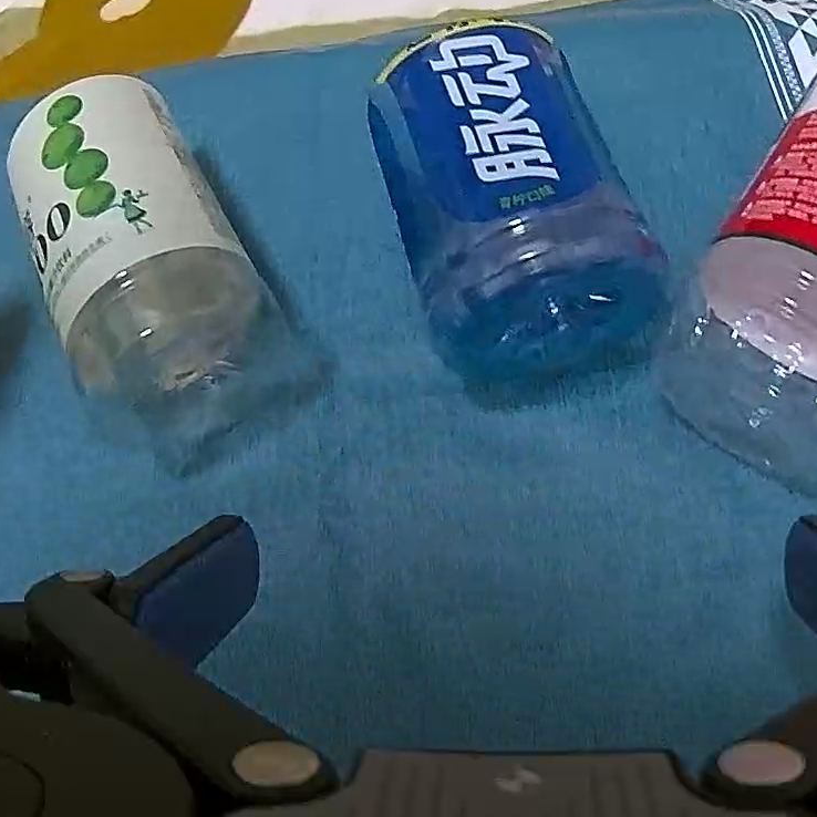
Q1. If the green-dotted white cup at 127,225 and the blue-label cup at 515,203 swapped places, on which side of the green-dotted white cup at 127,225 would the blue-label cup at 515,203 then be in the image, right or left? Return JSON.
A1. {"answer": "left"}

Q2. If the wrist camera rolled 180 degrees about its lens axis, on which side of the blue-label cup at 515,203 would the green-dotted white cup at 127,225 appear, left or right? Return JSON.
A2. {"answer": "right"}

